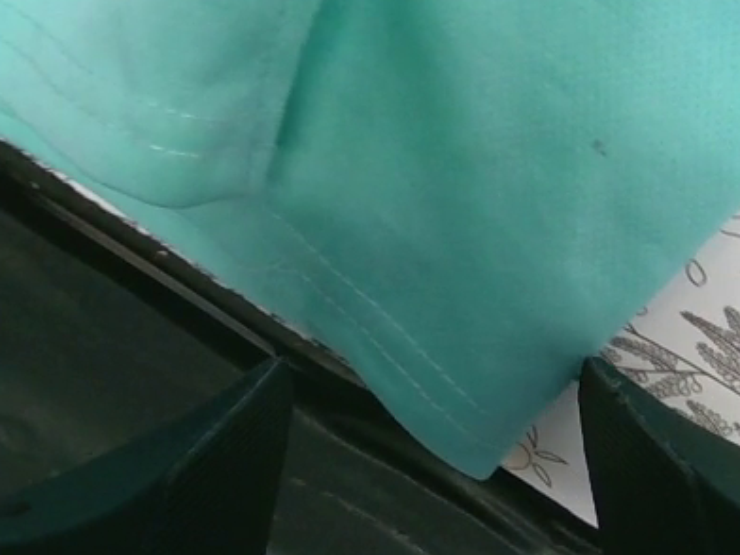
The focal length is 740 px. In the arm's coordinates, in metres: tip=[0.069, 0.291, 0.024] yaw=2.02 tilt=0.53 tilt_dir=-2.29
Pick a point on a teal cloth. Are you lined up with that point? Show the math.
Teal cloth: pixel (437, 80)
Where the gripper would land: (444, 354)
Gap right in the picture ≈ -0.001 m
Gap up in the picture ≈ 0.057 m
Picture right, in the arm's axes = (cos(yaw), sin(yaw)) = (cos(2.02), sin(2.02)) = (-0.434, 0.901)
Picture up, in the arm's axes = (-sin(yaw), cos(yaw)) = (-0.901, -0.434)
Move = gap right · picture right + gap up · picture up = -0.001 · (-0.434, 0.901) + 0.057 · (-0.901, -0.434) = (-0.051, -0.026) m
New position = tip + move = (0.069, 0.291) + (-0.051, -0.026) = (0.018, 0.265) m
Distance to move = √((-0.051)² + (-0.026)²) = 0.057 m
Lined up (within 0.02 m)? 0.057 ≥ 0.02, so no
